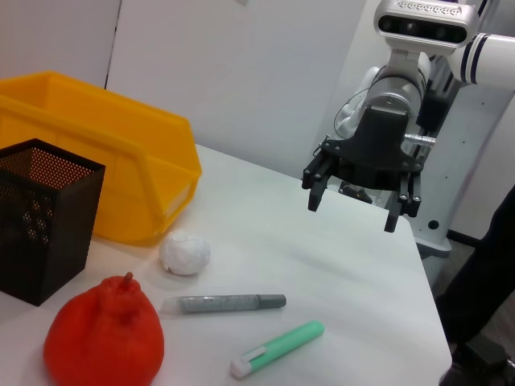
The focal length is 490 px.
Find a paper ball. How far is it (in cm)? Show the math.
Position in the image: (185, 252)
Opposite edges: (160, 245), (207, 262)
Span in the image = √((207 - 160)² + (262 - 245)²) = 50 px
True span ≈ 5.1 cm
Distance from the camera = focal length × true span / span in the image = 490 × 5.1 / 50 = 50.0 cm
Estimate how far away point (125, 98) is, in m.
0.592
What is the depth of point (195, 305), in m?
0.453
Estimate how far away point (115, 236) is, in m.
0.521
